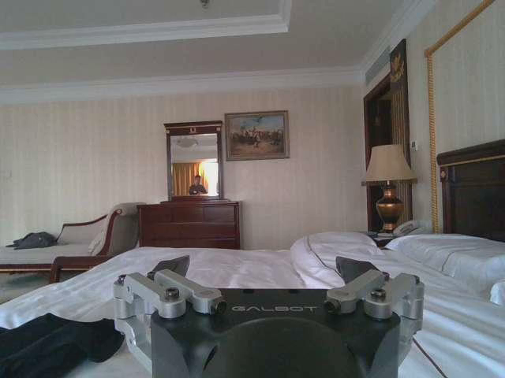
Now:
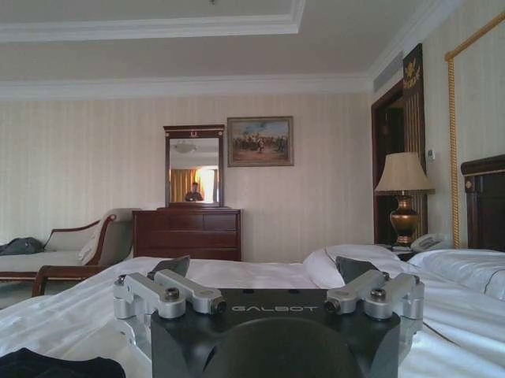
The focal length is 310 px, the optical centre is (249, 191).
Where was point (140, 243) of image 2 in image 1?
[146, 235]
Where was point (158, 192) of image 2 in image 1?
[161, 187]
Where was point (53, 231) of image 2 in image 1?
[64, 225]
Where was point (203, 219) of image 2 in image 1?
[204, 211]
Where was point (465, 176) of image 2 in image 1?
[441, 167]
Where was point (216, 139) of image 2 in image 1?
[215, 135]
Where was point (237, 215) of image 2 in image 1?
[235, 207]
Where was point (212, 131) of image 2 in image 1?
[211, 127]
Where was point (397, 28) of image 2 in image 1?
[383, 24]
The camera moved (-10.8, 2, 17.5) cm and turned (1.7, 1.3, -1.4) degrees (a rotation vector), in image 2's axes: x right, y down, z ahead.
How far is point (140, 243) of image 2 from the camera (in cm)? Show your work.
Match in image 1: (146, 235)
Lens distortion: small
Without the rotation = (146, 235) rotated by (-1.7, -1.3, 1.4) degrees = (136, 242)
Parallax in x = 136 - 140 = -4 px, too small to triangulate
Estimated depth ≈ 329.6 cm
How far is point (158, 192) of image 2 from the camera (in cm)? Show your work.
Match in image 1: (161, 187)
Lens distortion: small
Without the rotation = (161, 187) rotated by (-1.7, -1.3, 1.4) degrees = (153, 194)
Parallax in x = 153 - 158 = -5 px, too small to triangulate
Estimated depth ≈ 376.7 cm
